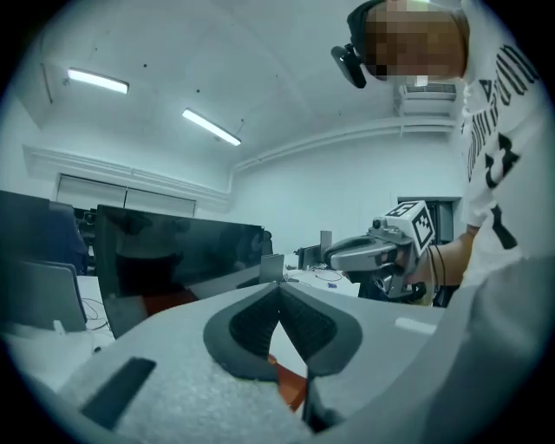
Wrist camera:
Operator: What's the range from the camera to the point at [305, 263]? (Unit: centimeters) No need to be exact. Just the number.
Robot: 140
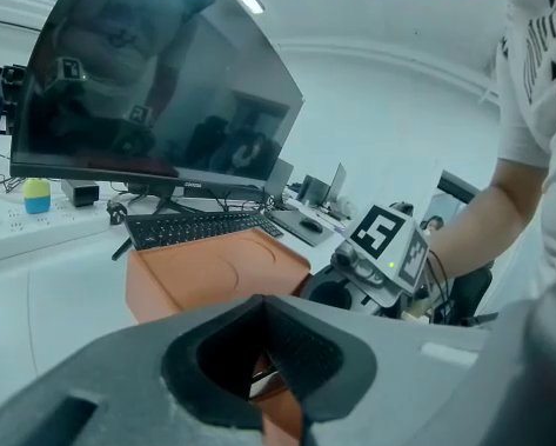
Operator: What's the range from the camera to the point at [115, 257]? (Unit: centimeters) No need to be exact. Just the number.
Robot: 21
